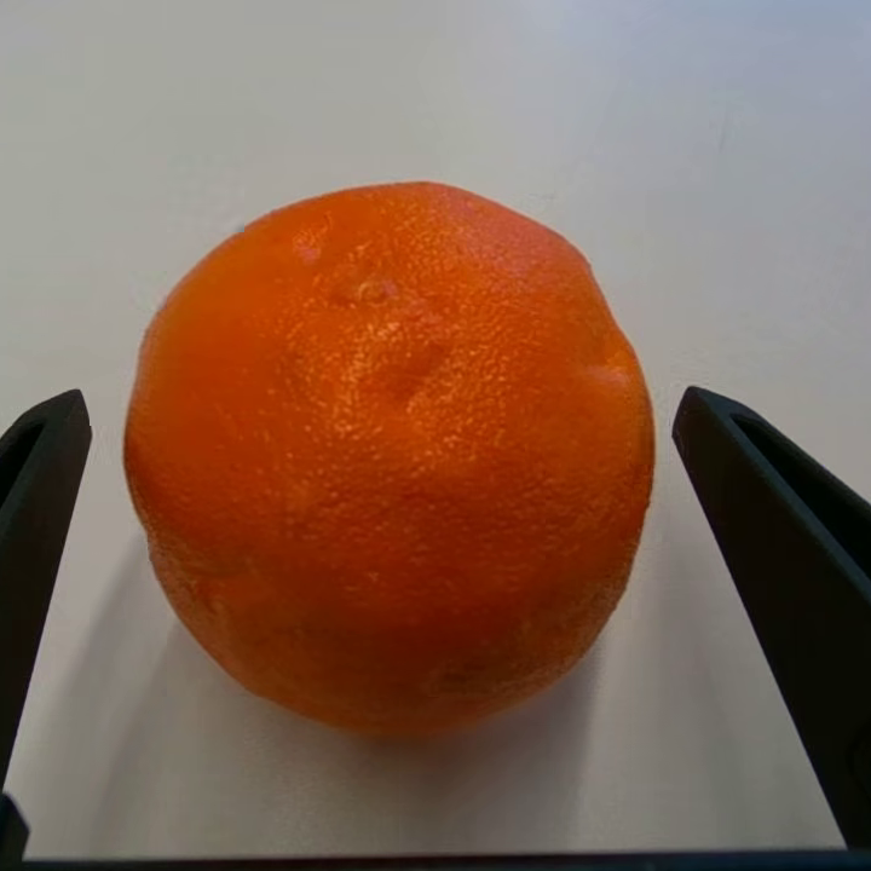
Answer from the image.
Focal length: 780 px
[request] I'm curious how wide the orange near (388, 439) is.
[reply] About 6.2 cm, judging by the image.
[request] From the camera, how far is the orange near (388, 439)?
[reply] Depth: 8.1 cm.
